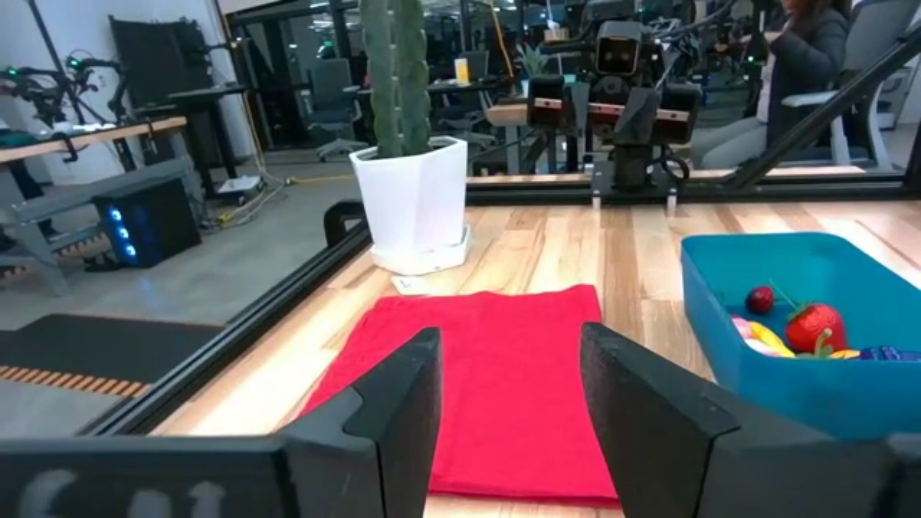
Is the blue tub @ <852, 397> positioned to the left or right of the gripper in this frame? right
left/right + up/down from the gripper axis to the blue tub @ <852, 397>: right: 20.4 centimeters, then down: 10.2 centimeters
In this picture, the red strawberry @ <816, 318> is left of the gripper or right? right
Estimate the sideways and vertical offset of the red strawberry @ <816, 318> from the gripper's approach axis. right: 24.8 centimeters, then down: 9.9 centimeters
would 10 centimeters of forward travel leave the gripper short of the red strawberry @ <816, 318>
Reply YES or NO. YES
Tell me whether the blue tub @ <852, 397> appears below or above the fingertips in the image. below
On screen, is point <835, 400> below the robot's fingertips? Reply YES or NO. YES
